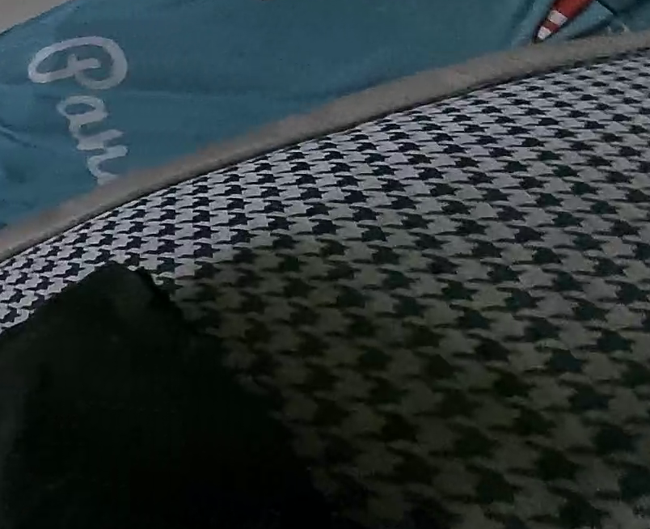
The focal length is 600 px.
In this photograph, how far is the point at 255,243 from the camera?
1.143 ft

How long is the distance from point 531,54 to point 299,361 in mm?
359

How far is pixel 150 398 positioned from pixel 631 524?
170 mm

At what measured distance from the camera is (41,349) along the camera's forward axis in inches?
9.88

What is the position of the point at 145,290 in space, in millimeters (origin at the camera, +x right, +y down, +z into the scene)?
(-80, 10, 266)

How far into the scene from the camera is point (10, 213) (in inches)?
18.22

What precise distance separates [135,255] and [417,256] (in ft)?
0.59

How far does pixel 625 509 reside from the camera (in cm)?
16.6

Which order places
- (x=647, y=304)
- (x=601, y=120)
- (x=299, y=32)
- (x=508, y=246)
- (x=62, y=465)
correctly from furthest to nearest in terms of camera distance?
(x=299, y=32) > (x=601, y=120) > (x=508, y=246) > (x=647, y=304) > (x=62, y=465)

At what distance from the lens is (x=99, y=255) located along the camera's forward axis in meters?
0.39

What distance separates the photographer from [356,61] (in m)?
0.48

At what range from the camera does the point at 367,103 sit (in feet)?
1.54

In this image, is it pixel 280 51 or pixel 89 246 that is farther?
pixel 280 51

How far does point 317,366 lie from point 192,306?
0.09 metres

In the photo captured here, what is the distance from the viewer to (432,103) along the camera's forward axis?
46.4 centimetres

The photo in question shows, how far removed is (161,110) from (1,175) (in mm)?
142

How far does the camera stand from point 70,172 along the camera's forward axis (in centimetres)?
46.4

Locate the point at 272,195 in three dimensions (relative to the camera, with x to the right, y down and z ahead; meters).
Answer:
(-0.033, -0.045, 0.391)

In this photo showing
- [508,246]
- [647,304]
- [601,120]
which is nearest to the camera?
[647,304]

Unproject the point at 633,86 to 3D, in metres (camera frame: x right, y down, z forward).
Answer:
(0.229, -0.145, 0.413)

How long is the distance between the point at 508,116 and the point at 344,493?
0.978 feet

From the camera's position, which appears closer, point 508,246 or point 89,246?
point 508,246

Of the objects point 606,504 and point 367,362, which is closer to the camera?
point 606,504
